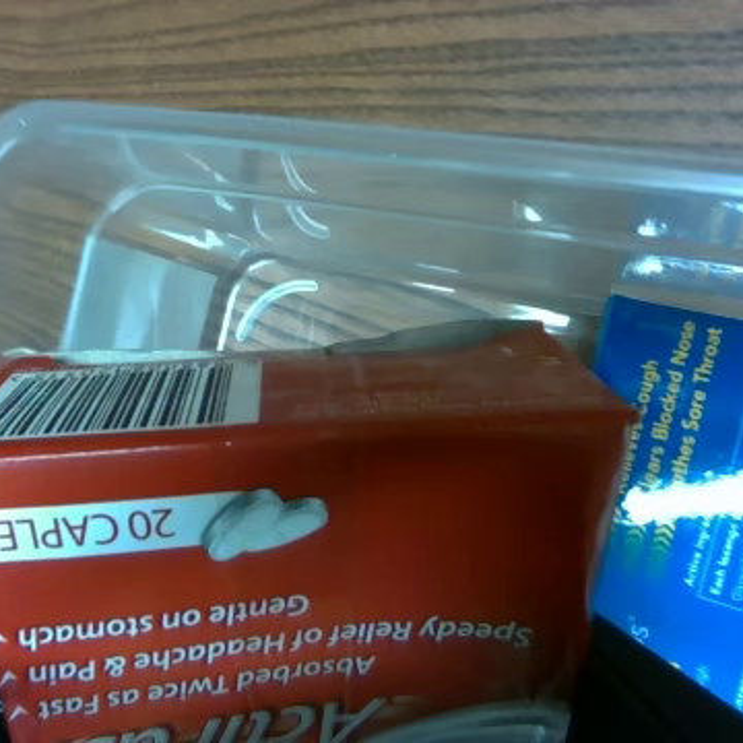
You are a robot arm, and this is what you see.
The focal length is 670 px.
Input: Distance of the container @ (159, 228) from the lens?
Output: I'd say 0.240m.
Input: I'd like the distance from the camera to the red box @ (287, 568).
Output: Somewhere near 0.061m.
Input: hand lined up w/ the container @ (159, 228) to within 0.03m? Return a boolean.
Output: False
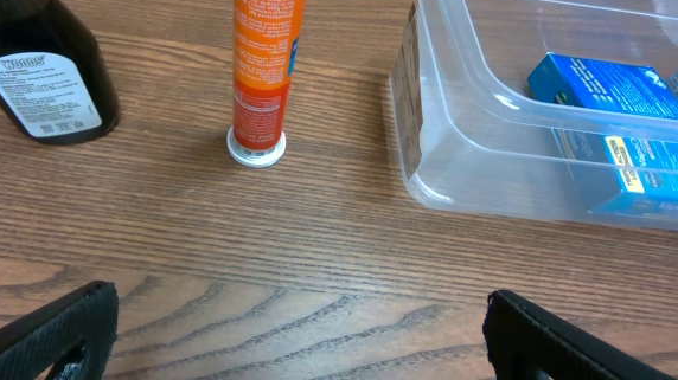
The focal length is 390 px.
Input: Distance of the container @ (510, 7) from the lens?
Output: I'd say 0.289m.
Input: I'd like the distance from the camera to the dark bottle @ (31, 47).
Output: Somewhere near 0.156m.
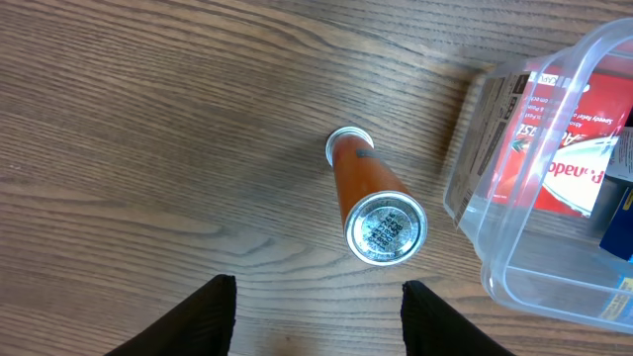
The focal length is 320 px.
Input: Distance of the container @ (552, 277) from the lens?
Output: I'd say 0.184m.
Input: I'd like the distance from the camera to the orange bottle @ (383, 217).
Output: Somewhere near 0.113m.
